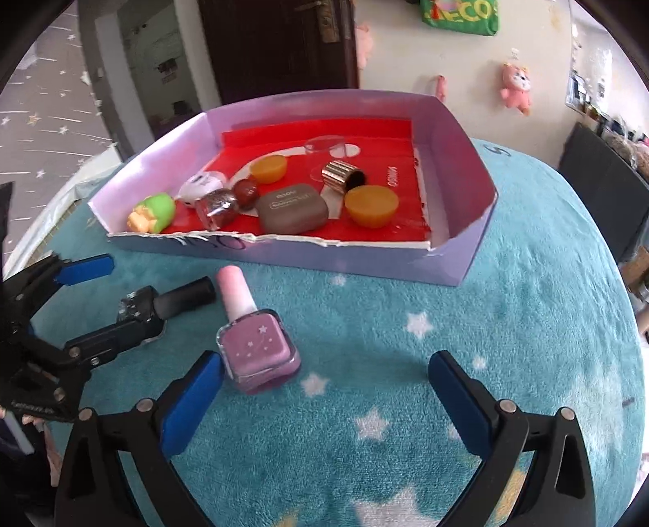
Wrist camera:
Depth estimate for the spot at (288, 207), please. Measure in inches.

6.6 inches

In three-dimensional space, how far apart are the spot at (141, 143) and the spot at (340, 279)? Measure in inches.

96.8 inches

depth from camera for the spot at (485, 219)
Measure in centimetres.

9.4 centimetres

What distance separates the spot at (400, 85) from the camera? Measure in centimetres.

89.7 centimetres

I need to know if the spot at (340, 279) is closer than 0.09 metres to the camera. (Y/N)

N

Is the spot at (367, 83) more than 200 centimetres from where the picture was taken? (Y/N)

N

